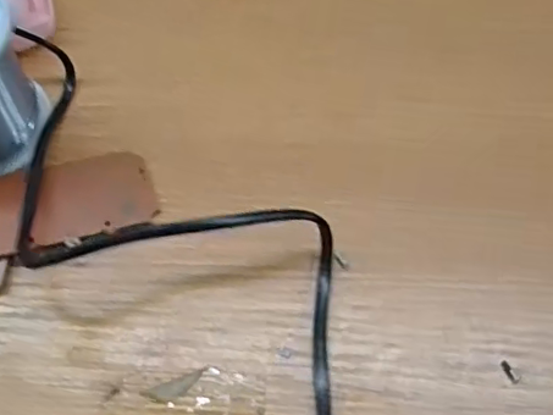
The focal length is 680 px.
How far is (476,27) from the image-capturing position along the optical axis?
1.068ft

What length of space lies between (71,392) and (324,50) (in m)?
0.187

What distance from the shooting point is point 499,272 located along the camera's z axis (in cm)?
26.5

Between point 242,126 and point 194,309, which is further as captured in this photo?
point 242,126

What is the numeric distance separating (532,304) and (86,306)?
16.9 centimetres

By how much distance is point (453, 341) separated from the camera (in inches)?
10.06

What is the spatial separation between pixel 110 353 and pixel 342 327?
0.283ft

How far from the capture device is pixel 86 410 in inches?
9.43

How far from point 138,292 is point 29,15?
0.508ft

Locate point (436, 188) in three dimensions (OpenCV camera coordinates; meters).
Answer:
(0.065, -0.008, 0.280)

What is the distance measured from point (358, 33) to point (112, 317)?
0.572ft

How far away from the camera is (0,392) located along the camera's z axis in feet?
0.801

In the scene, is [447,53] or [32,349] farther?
[447,53]

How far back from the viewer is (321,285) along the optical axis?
10.39 inches

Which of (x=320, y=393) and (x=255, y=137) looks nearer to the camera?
(x=320, y=393)

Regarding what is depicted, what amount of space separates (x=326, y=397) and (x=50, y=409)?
97 millimetres

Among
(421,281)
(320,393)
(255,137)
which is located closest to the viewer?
(320,393)

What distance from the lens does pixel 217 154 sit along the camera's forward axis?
0.297 meters

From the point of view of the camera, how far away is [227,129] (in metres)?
0.304

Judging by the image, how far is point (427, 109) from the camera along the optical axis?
0.981 feet

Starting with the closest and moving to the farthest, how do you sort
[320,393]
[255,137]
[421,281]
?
[320,393] → [421,281] → [255,137]

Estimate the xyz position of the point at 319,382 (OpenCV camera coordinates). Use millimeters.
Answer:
(15, 62, 243)

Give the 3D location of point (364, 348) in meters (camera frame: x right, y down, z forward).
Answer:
(0.032, 0.052, 0.253)
